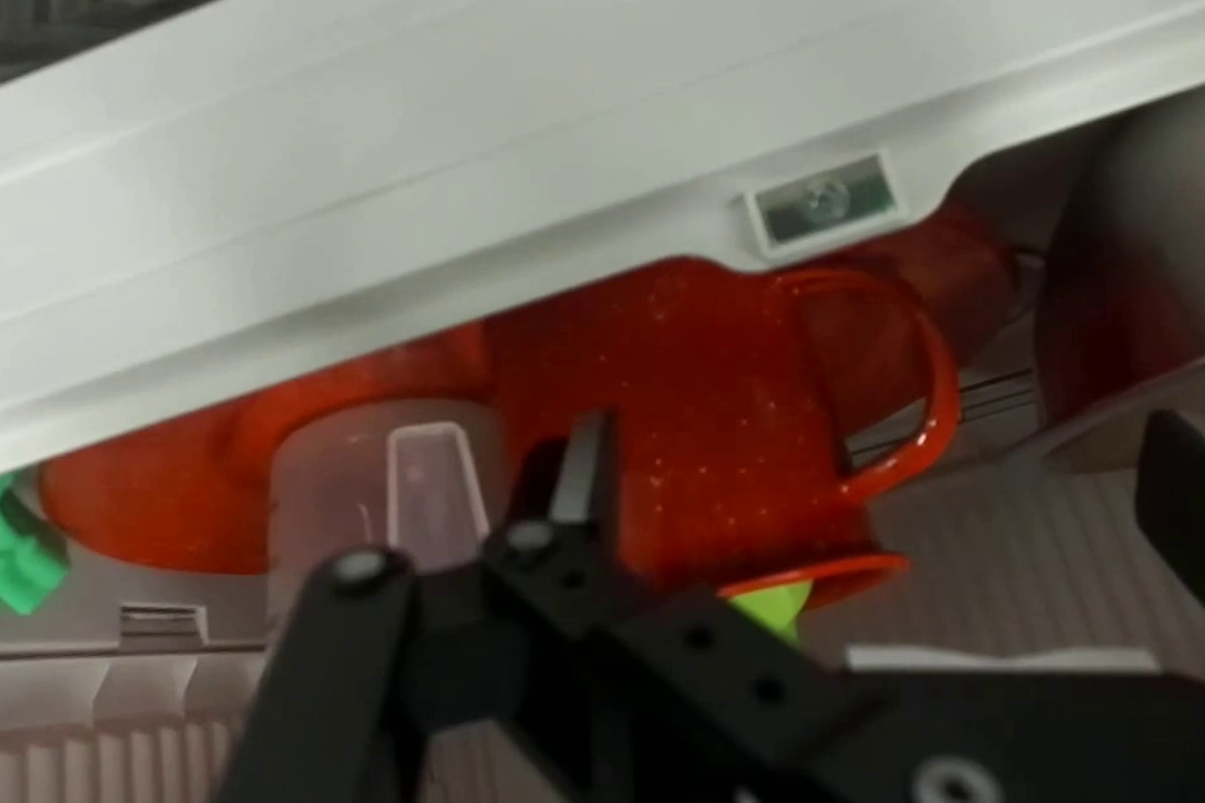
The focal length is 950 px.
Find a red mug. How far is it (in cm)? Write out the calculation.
Location: (669, 347)
Edge pixels: (504, 419), (948, 444)
Apparent span = √((948 − 504)² + (444 − 419)²) = 445 px
Physical span ≈ 10.4 cm
Depth = focal length × physical span ÷ apparent span = 950 × 10.4 ÷ 445 = 22.2 cm
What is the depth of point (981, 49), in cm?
13.1
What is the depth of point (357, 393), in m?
0.251
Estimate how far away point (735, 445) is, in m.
0.200
